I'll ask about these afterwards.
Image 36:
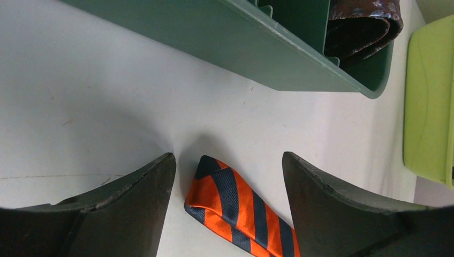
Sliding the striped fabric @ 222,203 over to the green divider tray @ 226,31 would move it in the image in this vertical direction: up.
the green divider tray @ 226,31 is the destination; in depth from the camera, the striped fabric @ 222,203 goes closer
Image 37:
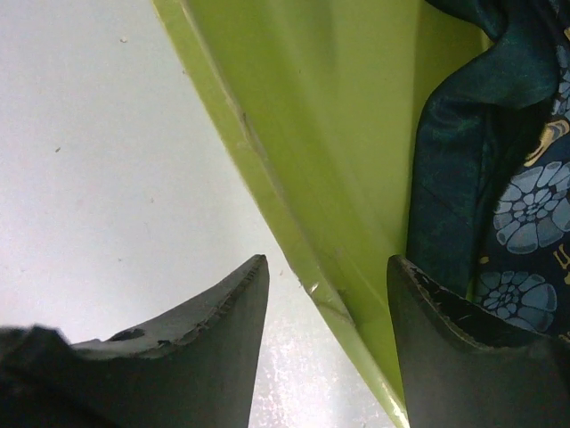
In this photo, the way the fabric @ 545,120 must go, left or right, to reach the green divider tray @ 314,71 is left.
